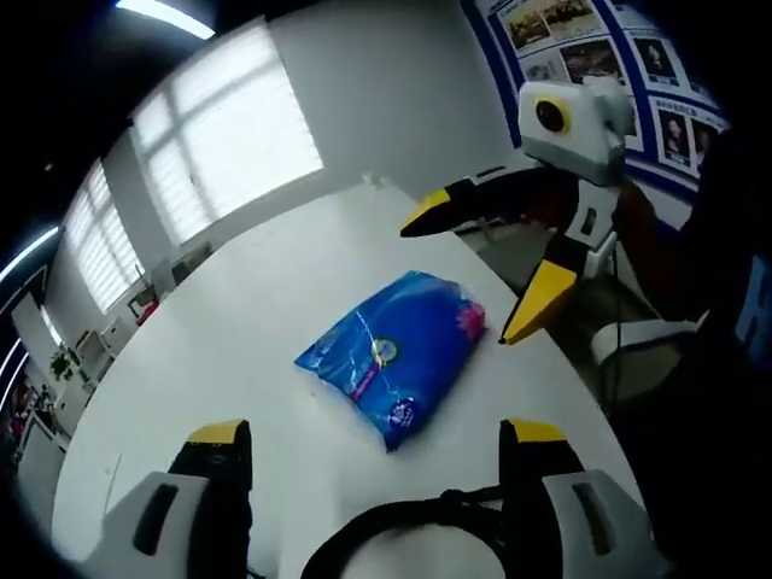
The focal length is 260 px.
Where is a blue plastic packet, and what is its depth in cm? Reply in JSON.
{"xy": [398, 350], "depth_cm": 16.4}
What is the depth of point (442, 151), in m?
1.72
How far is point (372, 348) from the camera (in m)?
0.17
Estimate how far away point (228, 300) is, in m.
0.48
